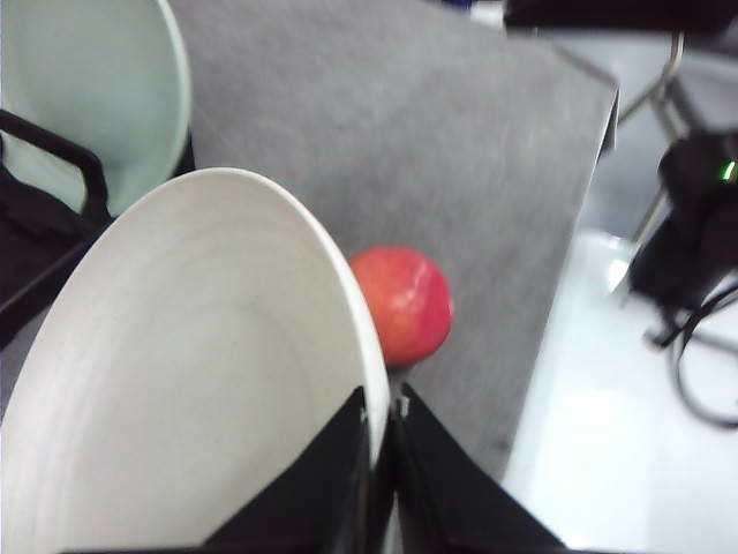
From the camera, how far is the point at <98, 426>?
Around 22.3 centimeters.

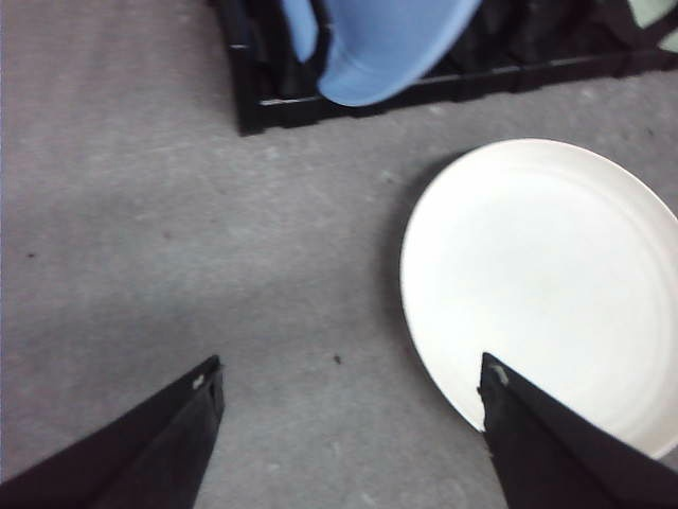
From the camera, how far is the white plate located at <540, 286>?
Around 31.5 centimeters.

